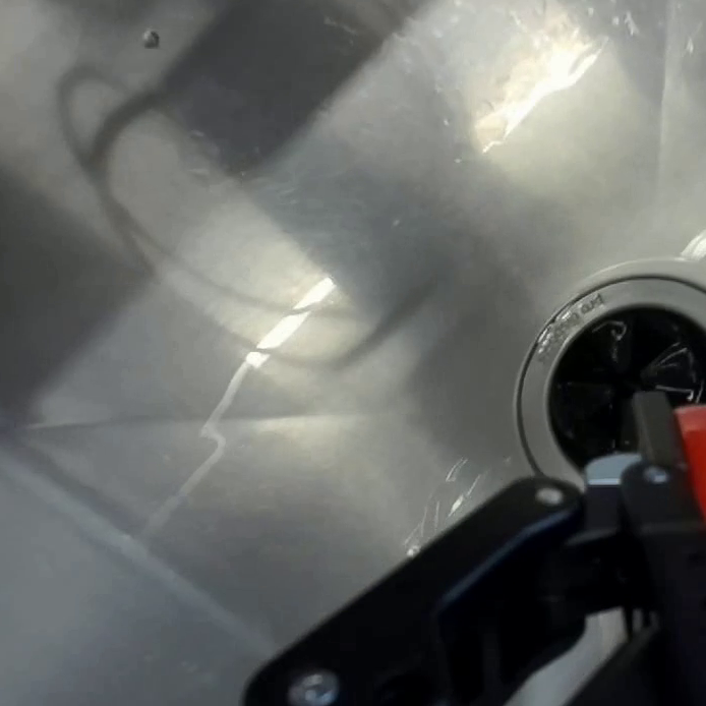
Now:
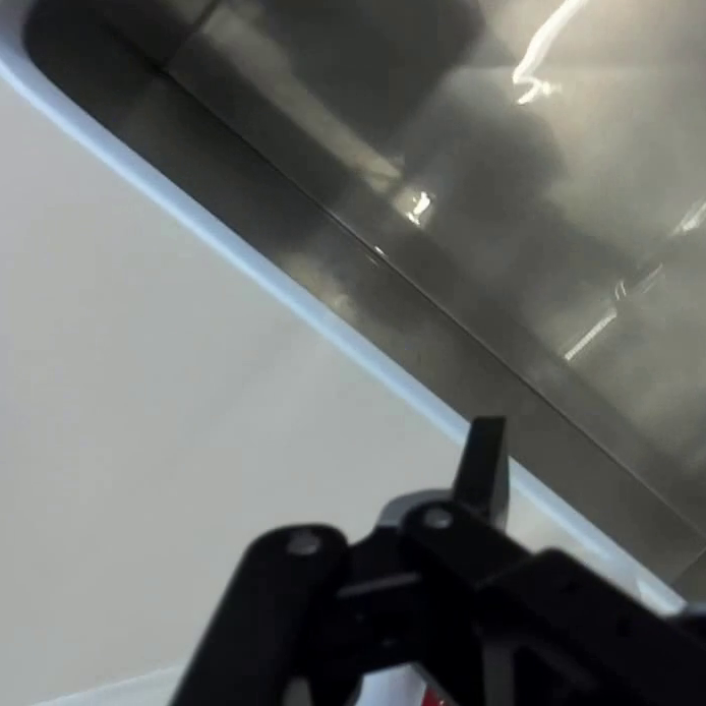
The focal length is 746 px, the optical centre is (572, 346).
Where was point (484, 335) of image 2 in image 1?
out of view
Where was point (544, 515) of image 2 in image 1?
out of view
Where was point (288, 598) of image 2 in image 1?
on the gripper
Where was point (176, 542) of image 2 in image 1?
out of view
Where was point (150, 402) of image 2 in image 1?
out of view
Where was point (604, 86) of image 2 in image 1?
[222, 434]
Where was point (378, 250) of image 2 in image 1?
out of view
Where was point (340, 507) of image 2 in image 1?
out of view
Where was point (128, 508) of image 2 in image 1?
out of view
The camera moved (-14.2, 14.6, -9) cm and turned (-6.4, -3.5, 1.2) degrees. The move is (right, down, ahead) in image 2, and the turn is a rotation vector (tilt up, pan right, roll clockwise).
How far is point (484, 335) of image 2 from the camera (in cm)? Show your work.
Match in image 1: out of view, so can't triangulate
Estimated depth ≈ 43.9 cm
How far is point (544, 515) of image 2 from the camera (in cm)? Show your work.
Match in image 1: out of view, so can't triangulate
Estimated depth ≈ 28.7 cm
